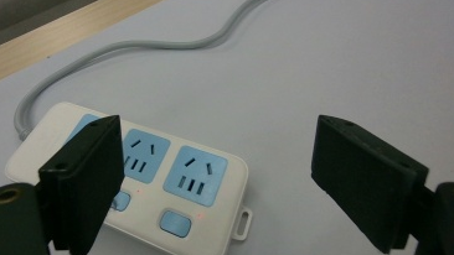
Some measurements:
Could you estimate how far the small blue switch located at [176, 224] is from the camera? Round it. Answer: ~16 centimetres
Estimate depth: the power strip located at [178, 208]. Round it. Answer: ~16 centimetres
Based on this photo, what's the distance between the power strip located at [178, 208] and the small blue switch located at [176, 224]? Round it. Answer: ~1 centimetre
